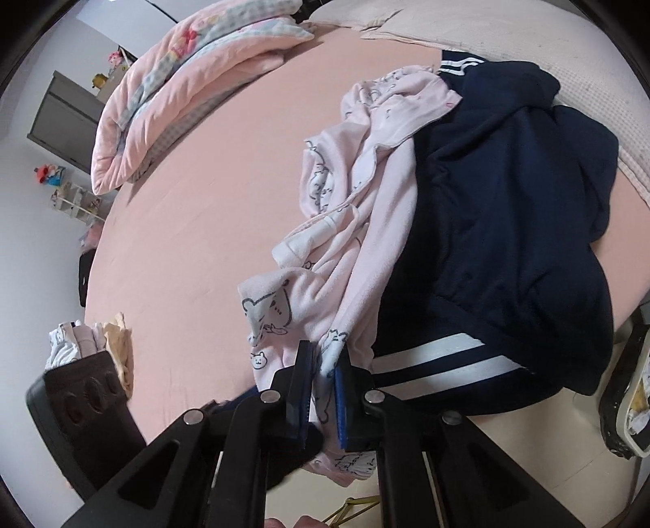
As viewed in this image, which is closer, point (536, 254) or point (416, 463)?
point (416, 463)

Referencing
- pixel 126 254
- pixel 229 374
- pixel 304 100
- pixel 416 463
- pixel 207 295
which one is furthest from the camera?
pixel 126 254

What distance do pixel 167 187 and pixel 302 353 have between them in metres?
0.637

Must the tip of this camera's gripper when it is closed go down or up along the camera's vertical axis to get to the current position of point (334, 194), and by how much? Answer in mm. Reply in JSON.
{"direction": "up", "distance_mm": 98}

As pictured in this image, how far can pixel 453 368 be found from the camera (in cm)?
12.8

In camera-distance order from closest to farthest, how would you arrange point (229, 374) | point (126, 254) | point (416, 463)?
point (416, 463)
point (229, 374)
point (126, 254)

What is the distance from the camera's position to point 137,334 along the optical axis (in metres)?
0.369

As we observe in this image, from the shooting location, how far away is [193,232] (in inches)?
13.71

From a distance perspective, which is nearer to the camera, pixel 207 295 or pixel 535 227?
pixel 535 227

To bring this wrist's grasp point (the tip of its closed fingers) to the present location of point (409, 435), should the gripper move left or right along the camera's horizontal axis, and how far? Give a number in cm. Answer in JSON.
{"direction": "right", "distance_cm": 2.3}

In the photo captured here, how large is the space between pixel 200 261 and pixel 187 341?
107 millimetres

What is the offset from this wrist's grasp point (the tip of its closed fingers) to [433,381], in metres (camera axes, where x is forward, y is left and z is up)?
(0.003, -0.064, -0.023)

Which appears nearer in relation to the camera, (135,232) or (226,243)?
(226,243)

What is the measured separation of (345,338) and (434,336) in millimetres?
61

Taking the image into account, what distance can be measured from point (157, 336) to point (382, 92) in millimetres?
438

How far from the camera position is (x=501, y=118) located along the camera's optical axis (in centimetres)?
11.8

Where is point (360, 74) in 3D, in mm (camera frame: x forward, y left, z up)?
(291, -56, 325)

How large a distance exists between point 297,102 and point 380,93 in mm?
205

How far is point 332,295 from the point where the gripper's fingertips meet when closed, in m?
0.030

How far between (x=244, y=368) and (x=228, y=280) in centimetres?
10.1

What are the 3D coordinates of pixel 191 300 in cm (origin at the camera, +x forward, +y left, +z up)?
(29.3, 17.2, -2.3)

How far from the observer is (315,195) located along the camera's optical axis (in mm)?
177

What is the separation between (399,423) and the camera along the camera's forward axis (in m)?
0.063

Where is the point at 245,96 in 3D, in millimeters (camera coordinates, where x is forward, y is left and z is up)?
(487, 199, 469)

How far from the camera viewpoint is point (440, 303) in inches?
5.37

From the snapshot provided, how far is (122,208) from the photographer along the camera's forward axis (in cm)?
85.2

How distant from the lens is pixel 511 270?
106 millimetres
